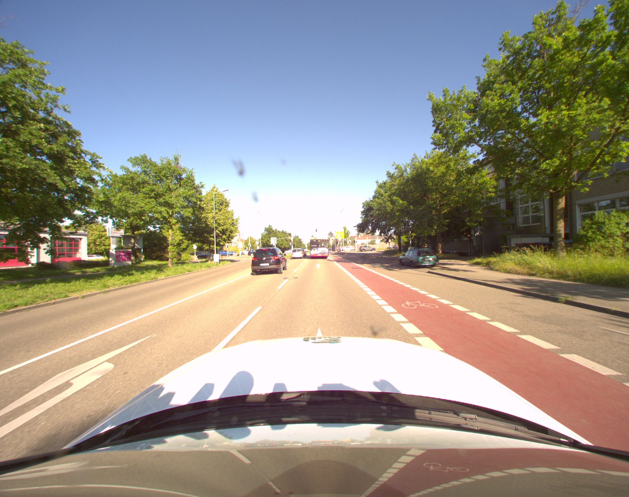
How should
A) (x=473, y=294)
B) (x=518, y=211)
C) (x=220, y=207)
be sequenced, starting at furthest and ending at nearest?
(x=220, y=207)
(x=518, y=211)
(x=473, y=294)

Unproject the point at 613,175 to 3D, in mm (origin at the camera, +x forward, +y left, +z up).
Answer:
(16001, -20010, 4813)

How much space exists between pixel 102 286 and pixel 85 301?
254 cm

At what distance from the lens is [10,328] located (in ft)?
18.0

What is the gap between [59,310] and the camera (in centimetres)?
730

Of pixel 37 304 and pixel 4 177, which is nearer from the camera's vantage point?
pixel 37 304

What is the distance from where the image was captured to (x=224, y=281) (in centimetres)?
1213

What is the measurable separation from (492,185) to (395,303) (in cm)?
2133

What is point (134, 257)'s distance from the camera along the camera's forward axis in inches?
1050

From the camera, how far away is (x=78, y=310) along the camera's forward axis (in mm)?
7087

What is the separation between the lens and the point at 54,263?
1912 cm

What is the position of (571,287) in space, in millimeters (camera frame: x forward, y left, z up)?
(7625, -8191, -1301)

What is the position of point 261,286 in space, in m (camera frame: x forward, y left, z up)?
(9.71, 2.37, -1.62)

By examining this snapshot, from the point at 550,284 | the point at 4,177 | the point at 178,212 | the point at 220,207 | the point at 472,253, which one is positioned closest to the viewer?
the point at 550,284

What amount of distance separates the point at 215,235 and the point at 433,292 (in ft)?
85.9

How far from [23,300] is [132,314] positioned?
514 cm

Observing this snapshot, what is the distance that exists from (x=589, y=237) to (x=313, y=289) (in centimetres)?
1457

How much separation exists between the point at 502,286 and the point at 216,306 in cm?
971

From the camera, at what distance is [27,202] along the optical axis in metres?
8.81

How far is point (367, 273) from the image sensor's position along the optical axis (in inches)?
557

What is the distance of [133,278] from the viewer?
1366 centimetres

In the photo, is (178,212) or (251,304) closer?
(251,304)

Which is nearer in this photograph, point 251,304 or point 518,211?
point 251,304
